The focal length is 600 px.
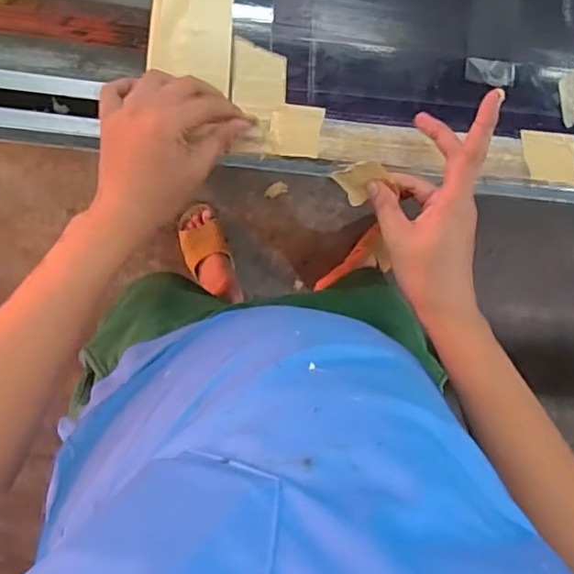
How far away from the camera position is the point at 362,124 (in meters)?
0.521

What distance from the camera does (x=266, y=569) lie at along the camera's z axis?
243 mm

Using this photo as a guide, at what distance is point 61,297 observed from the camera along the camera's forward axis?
0.406 meters

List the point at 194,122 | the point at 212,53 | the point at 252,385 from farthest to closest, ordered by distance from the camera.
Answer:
the point at 212,53 > the point at 194,122 > the point at 252,385

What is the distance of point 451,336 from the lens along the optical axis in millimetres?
446

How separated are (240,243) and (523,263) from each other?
0.768 m

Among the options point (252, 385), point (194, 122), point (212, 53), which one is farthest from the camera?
point (212, 53)

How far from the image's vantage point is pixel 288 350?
37.3 centimetres

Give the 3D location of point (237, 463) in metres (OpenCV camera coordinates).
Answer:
(-0.022, 0.081, 0.298)

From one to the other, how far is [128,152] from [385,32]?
25.6 cm

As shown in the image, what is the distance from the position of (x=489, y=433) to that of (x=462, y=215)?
0.517ft

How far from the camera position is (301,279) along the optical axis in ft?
4.593

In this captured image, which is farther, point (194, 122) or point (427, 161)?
point (427, 161)

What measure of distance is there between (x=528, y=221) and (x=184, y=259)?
892 mm

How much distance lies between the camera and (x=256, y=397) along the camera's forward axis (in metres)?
0.335

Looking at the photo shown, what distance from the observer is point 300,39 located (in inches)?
19.85

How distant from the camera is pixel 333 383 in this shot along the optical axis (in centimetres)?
34.9

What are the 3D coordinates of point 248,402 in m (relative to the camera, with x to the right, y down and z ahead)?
(-0.020, 0.059, 0.334)

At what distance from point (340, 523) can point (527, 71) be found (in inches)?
17.87

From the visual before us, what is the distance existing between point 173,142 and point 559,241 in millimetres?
1340

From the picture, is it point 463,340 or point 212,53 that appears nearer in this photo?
point 463,340

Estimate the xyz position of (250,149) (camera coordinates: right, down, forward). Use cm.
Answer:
(-3.1, -12.2, 50.9)

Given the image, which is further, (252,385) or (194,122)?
(194,122)
